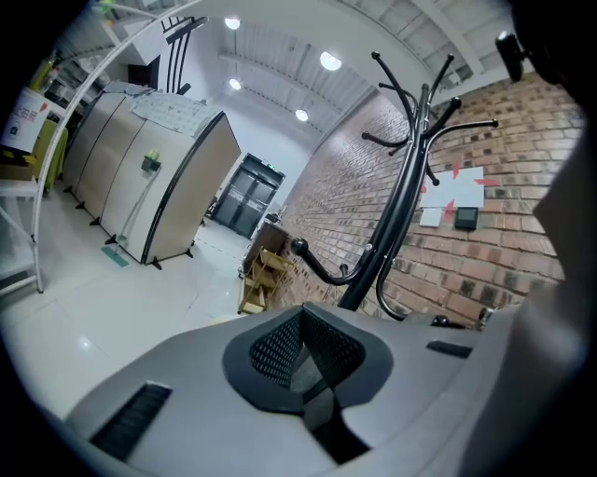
Is the spot at pixel (183, 278) in excess of 2.6 m from the lens? Return JSON.
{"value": false}

Relative to the camera, is the coat rack at (397, 224) nearer than the spot at pixel (420, 200)? Return JSON.
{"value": true}

So which is further, the spot at pixel (264, 262) or the spot at pixel (277, 207)? Return JSON.
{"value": "spot at pixel (277, 207)"}

